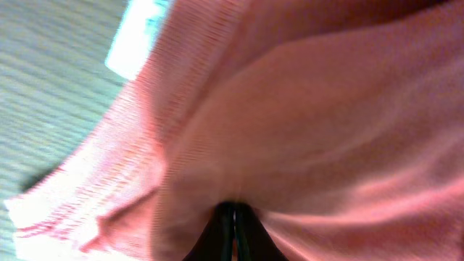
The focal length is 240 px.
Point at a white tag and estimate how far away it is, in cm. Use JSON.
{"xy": [146, 14], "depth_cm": 7.3}
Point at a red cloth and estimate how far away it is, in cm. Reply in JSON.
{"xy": [287, 112], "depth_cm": 8.9}
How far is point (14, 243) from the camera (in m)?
0.116
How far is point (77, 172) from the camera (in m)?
0.098
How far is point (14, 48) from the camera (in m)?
0.077
